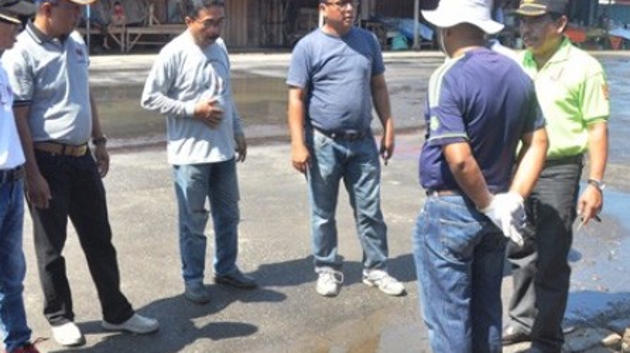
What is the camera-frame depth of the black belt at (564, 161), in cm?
359.2
